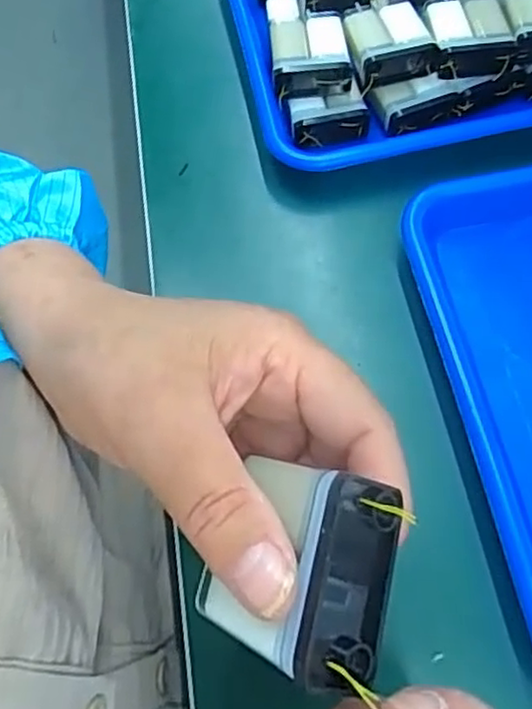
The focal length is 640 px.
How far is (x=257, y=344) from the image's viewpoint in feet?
0.656

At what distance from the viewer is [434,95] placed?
1.225 ft

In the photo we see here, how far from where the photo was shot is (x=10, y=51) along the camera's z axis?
1977 mm

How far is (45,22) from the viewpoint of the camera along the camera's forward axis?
6.313ft

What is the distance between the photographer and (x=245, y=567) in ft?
0.572

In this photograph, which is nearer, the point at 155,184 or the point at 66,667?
the point at 66,667

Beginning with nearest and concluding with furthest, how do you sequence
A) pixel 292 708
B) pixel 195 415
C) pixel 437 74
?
1. pixel 195 415
2. pixel 292 708
3. pixel 437 74

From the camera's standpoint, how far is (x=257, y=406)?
0.210m

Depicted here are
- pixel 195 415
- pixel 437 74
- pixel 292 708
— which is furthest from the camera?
pixel 437 74

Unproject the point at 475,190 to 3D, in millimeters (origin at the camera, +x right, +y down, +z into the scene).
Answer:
(118, -94, 349)

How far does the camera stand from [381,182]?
38.8cm

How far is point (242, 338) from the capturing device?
0.202 metres

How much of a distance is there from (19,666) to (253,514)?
0.091 m

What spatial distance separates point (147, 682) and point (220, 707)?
0.035 meters

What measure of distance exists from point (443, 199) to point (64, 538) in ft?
0.817

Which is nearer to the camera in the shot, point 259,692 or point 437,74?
point 259,692

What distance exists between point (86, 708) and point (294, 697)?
9.8cm

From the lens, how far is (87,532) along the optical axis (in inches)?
9.91

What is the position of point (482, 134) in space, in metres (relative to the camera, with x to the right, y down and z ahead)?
(0.130, -0.133, 0.363)

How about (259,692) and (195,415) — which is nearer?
(195,415)

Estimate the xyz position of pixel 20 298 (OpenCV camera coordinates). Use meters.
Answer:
(-0.087, -0.022, 0.232)

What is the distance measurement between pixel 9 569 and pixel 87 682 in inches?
2.33

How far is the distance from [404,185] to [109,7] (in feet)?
6.165
